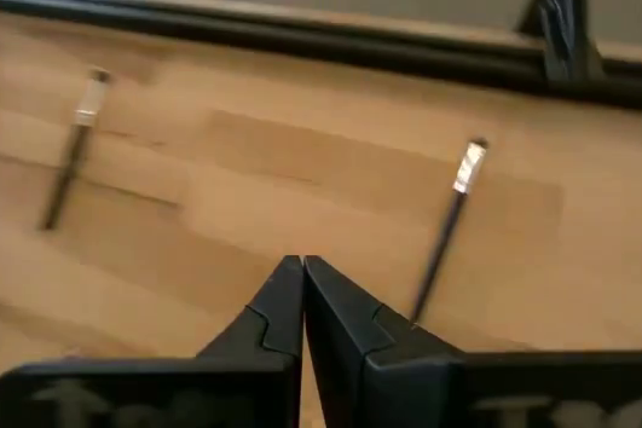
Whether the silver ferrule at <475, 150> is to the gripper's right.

yep

